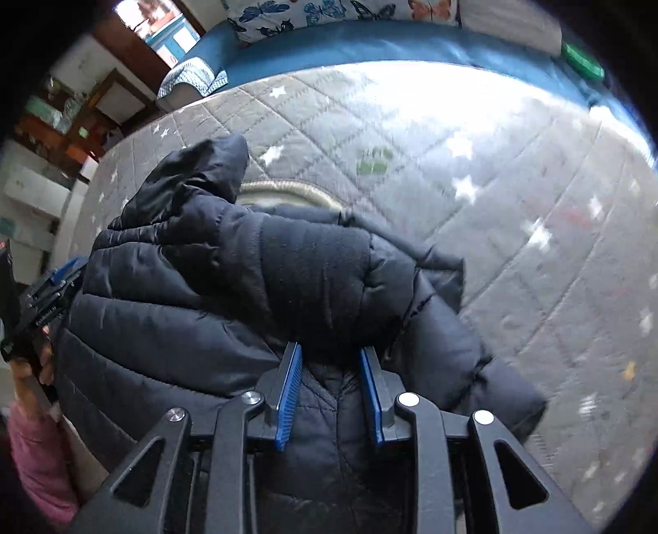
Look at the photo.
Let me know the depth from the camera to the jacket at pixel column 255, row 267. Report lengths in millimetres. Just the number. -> 117
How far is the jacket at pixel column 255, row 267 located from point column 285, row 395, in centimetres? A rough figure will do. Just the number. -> 6
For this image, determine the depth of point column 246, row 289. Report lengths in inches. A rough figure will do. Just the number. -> 5
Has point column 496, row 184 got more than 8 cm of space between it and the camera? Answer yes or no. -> Yes
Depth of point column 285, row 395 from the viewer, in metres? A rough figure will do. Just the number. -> 0.08
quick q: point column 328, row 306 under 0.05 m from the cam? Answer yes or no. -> No
